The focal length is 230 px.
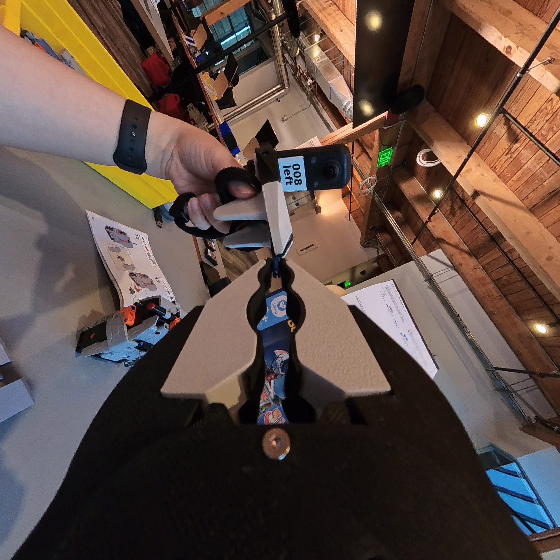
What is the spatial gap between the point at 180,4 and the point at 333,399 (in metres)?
6.85

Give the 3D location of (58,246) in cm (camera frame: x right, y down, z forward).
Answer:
(-28.0, -4.3, 29.7)

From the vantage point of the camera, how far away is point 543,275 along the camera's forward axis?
8.073 ft

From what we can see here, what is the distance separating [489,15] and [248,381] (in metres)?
3.48

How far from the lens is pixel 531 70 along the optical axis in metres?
1.82

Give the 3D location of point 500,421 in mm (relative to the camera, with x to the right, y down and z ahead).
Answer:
(3395, 2179, 3615)

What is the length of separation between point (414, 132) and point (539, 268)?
8.757ft

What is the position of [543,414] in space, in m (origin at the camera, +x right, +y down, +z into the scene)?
(3.923, 1.993, 3.494)

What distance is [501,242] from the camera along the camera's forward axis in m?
3.15

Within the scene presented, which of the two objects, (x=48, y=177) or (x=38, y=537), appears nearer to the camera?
(x=38, y=537)

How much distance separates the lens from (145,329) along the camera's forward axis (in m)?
0.25

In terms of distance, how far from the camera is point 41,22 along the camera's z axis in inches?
14.68

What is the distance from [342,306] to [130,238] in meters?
0.46

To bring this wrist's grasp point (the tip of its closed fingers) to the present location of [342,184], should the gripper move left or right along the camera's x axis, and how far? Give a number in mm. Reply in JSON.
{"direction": "right", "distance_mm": 73}

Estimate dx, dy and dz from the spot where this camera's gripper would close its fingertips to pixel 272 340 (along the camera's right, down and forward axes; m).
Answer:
(-0.013, 0.133, 0.312)

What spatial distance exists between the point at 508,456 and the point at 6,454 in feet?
16.47

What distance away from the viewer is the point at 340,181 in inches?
10.41

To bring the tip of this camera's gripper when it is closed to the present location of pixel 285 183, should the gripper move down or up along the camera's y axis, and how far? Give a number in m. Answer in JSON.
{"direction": "up", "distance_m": 0.102}

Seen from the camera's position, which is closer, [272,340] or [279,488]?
[279,488]

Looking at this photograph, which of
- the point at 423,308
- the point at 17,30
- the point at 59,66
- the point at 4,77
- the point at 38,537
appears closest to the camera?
the point at 38,537

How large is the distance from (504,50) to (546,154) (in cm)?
98.4

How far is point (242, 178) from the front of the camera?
0.667 feet

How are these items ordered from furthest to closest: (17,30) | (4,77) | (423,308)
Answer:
(423,308)
(17,30)
(4,77)

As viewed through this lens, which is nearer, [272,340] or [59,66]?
[59,66]

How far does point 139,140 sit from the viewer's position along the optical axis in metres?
0.23

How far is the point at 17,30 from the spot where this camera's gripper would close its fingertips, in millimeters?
508

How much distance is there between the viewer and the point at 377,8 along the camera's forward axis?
7.388 feet
